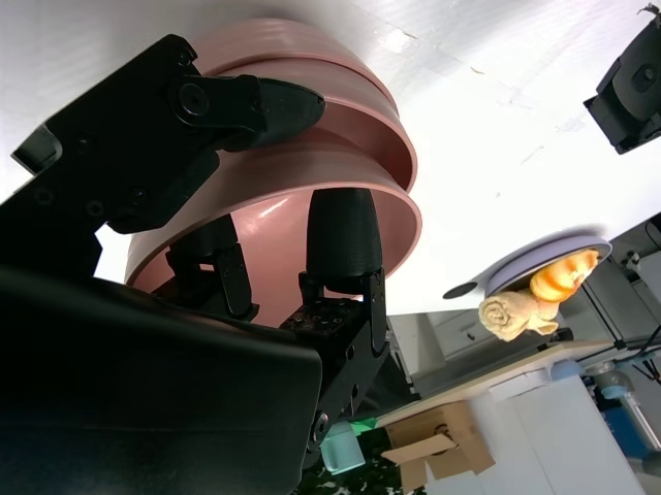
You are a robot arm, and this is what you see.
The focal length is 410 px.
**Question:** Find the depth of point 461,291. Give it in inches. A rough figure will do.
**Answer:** 24 inches

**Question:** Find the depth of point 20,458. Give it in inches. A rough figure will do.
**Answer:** 2 inches

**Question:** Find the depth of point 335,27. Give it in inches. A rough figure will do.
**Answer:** 8 inches

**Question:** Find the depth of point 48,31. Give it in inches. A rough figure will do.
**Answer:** 7 inches

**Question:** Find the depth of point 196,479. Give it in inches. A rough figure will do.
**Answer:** 3 inches

